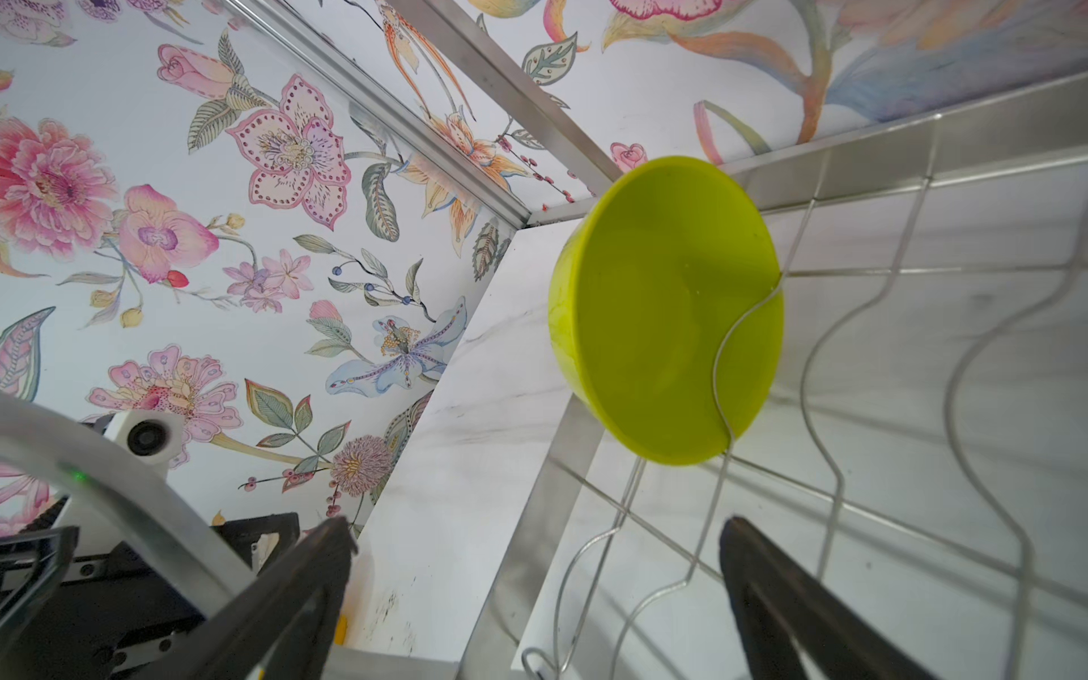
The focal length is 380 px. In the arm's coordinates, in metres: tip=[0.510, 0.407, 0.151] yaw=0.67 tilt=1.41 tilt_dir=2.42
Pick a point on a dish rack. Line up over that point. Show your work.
Dish rack: pixel (883, 161)
Spot straight below the gripper: (767, 631)
Offset right in the picture ~ 0.130 m
Offset up in the picture ~ 0.111 m
Picture right, in the arm's axes = (cos(yaw), sin(yaw)) = (cos(0.67), sin(0.67)) = (0.784, 0.621)
Picture up, in the arm's axes = (-sin(yaw), cos(yaw)) = (-0.621, 0.784)
Move = offset right * picture right + offset up * picture up = 0.130 * (0.784, 0.621) + 0.111 * (-0.621, 0.784) = (0.033, 0.168) m
Target = tip + move = (0.510, 0.407) + (0.033, 0.168) = (0.543, 0.575) m
Length of the move = sqrt(0.033**2 + 0.168**2) = 0.171 m
Lined up before the move (within 0.02 m)? 0.171 >= 0.02, so no
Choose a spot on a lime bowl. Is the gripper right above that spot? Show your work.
Lime bowl: pixel (664, 312)
Spot straight below the gripper: (767, 631)
Offset right in the picture ~ 0.033 m, ignoring height (the point only appears left of the landing spot because of the viewpoint)
Offset up in the picture ~ 0.103 m
Picture right, in the arm's axes = (cos(yaw), sin(yaw)) = (cos(0.67), sin(0.67)) = (0.784, 0.621)
Picture up, in the arm's axes = (-sin(yaw), cos(yaw)) = (-0.621, 0.784)
Move = offset right * picture right + offset up * picture up = 0.033 * (0.784, 0.621) + 0.103 * (-0.621, 0.784) = (-0.038, 0.101) m
Target = tip + move = (0.510, 0.407) + (-0.038, 0.101) = (0.472, 0.508) m
Length of the move = sqrt((-0.038)**2 + 0.101**2) = 0.108 m
Lined up (within 0.02 m)? 0.108 >= 0.02, so no
